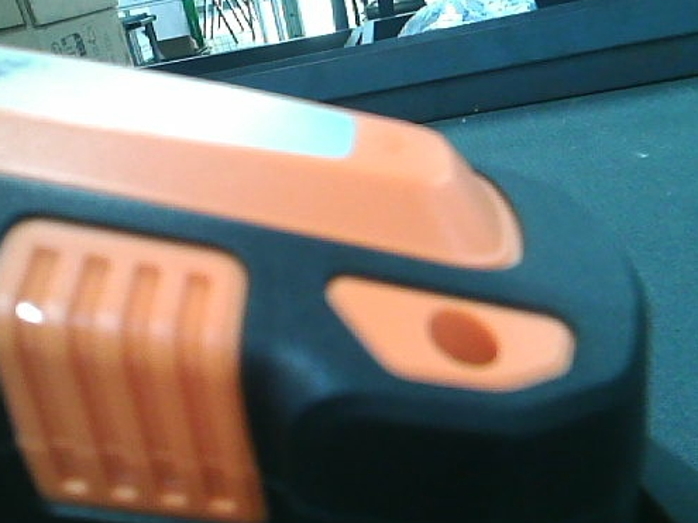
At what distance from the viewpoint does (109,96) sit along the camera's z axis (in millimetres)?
80

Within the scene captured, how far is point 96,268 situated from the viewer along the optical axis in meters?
0.061

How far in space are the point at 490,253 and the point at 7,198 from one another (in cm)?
4.6

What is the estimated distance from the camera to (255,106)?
0.086 m

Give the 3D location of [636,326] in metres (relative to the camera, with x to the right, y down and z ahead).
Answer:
(0.026, 0.006, 0.064)

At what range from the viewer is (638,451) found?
6.5cm

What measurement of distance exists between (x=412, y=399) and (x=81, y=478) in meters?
0.032

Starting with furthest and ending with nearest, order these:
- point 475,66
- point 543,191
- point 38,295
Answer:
point 475,66, point 543,191, point 38,295

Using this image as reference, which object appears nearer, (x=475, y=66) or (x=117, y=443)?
(x=117, y=443)

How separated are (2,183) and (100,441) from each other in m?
0.026

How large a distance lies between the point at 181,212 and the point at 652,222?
40.3 cm

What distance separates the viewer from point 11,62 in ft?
0.279

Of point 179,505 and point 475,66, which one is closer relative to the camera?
point 179,505

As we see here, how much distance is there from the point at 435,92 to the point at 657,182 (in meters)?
0.267

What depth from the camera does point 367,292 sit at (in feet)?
0.210

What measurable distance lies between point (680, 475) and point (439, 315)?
0.040 m

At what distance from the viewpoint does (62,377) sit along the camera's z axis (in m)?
0.060

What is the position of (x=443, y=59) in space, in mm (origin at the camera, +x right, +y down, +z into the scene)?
(90, -193, 663)

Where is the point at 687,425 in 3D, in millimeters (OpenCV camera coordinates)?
(127, 61, 273)

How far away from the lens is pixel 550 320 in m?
0.064

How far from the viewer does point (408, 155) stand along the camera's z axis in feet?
0.257

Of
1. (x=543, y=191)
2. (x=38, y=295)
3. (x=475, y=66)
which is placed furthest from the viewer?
(x=475, y=66)

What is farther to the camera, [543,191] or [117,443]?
[543,191]
